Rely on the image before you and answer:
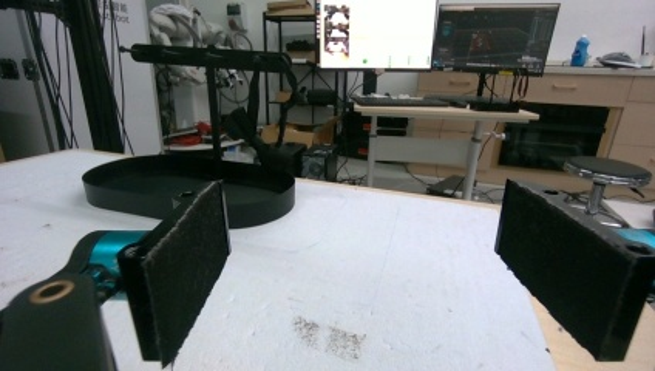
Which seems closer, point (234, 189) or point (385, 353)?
point (385, 353)

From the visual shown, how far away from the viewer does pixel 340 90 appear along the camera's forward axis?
131.93 inches

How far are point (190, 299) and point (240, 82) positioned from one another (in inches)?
133.78

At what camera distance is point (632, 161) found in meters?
2.194

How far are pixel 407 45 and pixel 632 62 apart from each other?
1.544 metres

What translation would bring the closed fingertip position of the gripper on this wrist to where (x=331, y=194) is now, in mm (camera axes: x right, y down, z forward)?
(-2, 3, 381)

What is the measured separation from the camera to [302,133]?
2797 millimetres

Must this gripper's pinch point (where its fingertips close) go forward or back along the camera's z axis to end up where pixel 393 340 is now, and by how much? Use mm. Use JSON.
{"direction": "forward", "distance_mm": 117}

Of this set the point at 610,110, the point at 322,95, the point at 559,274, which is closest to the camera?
the point at 559,274

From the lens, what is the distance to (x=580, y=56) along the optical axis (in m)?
2.225

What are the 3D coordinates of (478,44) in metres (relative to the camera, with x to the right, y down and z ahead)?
(0.778, -0.729, 1.708)

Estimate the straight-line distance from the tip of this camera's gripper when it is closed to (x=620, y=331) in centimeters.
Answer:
7.1

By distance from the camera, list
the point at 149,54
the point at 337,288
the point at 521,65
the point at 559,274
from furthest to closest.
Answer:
the point at 521,65, the point at 149,54, the point at 337,288, the point at 559,274

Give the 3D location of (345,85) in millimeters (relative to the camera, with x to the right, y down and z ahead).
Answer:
(186, -987, 3292)

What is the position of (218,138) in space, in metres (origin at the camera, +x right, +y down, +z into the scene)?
(-0.159, -0.071, 0.495)

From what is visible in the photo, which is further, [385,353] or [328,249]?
[328,249]

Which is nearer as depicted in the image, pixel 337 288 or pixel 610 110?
pixel 337 288

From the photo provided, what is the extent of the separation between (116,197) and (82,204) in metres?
0.068

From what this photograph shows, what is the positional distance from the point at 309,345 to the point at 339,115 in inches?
122.55

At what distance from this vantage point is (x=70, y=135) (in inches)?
49.16

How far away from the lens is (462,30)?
5.614 ft

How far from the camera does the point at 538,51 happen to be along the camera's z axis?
162.0 cm

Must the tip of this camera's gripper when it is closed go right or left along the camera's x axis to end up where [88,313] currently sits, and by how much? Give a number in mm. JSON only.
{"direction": "left", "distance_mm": 45}

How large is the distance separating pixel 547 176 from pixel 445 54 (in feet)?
4.575

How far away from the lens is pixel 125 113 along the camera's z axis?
2241 mm

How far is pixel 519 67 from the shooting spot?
1671 millimetres

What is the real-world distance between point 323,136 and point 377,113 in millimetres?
1439
